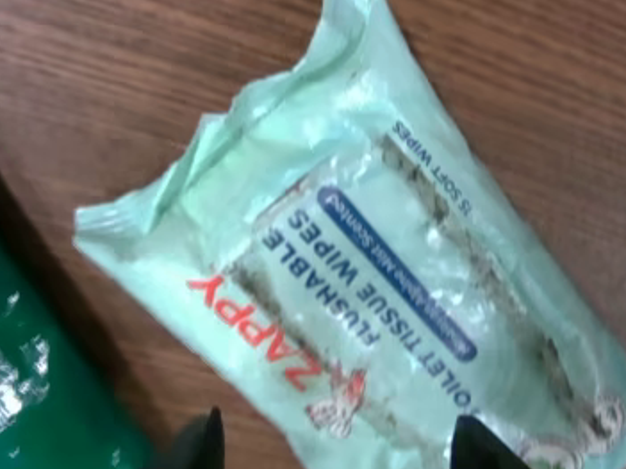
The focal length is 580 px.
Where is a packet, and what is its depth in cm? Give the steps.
Position in the image: (329, 250)
Opposite edges: (269, 417), (503, 196)
Apparent size = √((503 - 269)² + (417 - 196)²) = 322 px
Real size ≈ 7.5 cm
Depth = focal length × real size / apparent size = 580 × 7.5 / 322 = 13.5 cm
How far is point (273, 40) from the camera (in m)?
0.127
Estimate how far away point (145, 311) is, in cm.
13.5
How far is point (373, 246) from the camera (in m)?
0.128
